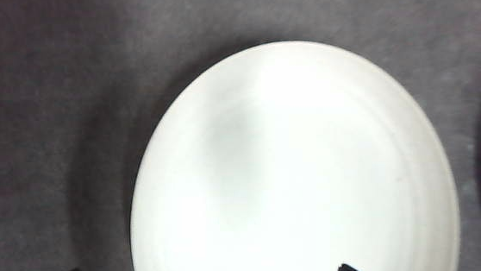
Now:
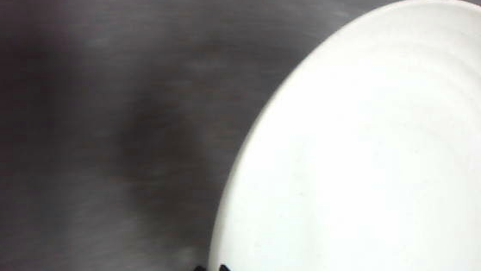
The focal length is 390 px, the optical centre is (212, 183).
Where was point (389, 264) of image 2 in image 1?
out of view
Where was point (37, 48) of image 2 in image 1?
out of view
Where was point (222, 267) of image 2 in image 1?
on the gripper
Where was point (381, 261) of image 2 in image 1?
out of view
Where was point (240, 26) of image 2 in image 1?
out of view
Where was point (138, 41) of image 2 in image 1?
out of view
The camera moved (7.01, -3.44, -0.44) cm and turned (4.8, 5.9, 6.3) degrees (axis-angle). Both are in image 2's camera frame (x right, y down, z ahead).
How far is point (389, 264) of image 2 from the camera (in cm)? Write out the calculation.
Match in image 1: out of view, so can't triangulate
Depth: about 16.5 cm
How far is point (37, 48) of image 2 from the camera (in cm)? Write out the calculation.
Match in image 1: out of view, so can't triangulate
Depth: about 24.5 cm
